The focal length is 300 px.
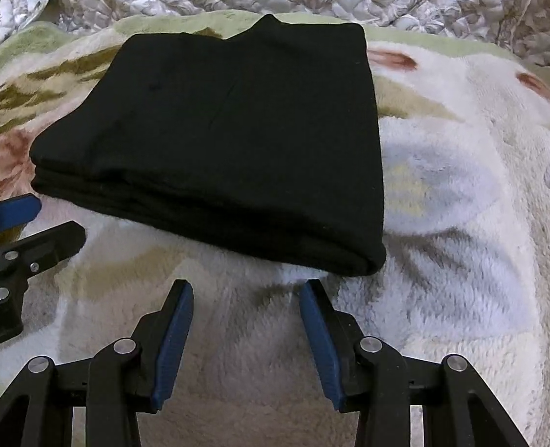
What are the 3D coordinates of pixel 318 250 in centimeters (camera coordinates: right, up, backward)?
(1.7, -1.0, -11.4)

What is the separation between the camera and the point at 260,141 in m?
0.139

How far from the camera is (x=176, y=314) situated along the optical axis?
0.306ft

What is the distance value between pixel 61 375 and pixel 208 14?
399 millimetres

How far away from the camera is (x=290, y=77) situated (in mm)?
170

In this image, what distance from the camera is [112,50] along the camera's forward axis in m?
0.283

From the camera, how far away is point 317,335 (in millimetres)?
94

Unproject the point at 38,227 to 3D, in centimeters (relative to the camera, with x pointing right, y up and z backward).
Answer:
(-14.9, -0.4, -14.8)

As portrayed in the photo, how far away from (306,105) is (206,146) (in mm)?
58

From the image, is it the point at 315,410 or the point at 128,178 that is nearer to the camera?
the point at 315,410

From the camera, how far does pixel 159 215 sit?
0.135 metres

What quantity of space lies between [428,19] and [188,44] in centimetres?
30.7

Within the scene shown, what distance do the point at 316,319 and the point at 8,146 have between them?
33.2cm

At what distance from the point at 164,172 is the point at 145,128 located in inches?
2.02

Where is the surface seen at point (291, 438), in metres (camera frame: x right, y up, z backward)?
(0.008, -0.080, -0.091)

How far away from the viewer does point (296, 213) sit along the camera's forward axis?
11.0cm

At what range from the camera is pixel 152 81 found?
7.29 inches

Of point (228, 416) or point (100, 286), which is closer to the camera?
point (228, 416)

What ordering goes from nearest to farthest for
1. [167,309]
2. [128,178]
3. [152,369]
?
[152,369], [167,309], [128,178]

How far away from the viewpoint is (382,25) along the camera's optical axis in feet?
1.025

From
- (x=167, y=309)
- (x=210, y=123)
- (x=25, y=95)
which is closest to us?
(x=167, y=309)

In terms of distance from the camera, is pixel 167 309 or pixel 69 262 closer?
pixel 167 309

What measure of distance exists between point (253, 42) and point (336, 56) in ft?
0.243
